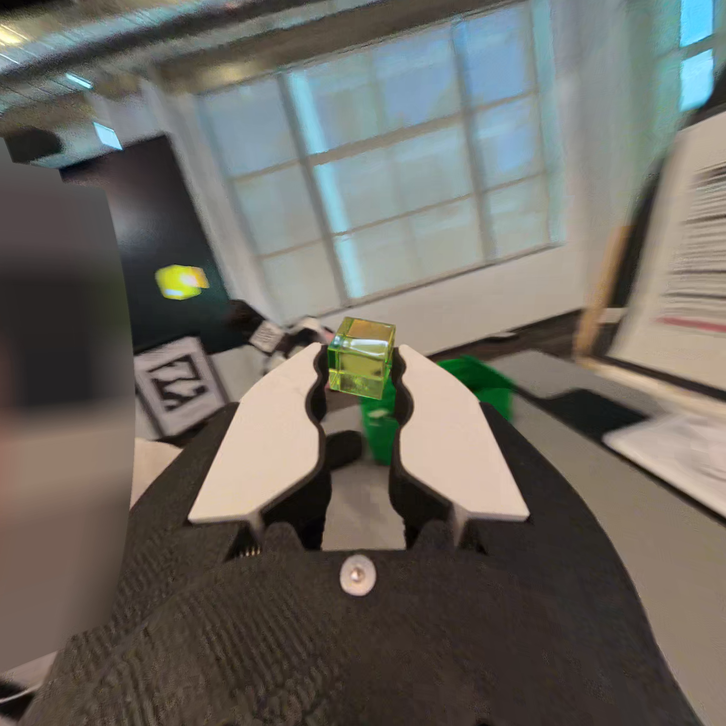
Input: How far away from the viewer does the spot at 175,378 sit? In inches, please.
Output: The depth is 37 inches.
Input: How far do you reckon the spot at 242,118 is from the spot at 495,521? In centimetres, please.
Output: My estimate is 346 centimetres.
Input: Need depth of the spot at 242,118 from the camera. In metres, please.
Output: Maybe 2.59 metres.
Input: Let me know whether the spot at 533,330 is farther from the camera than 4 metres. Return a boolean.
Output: false
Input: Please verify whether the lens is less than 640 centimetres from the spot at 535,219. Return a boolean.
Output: true
